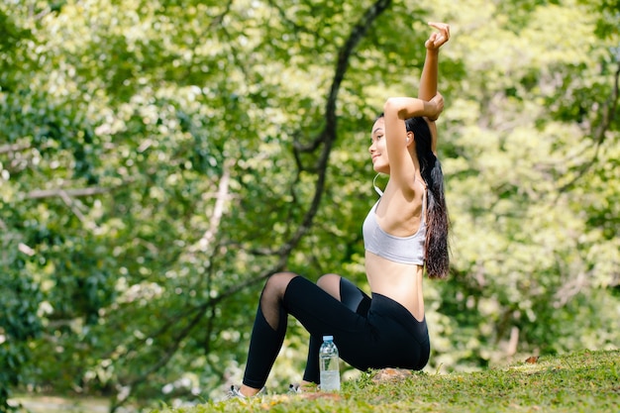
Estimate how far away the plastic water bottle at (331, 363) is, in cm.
663.3
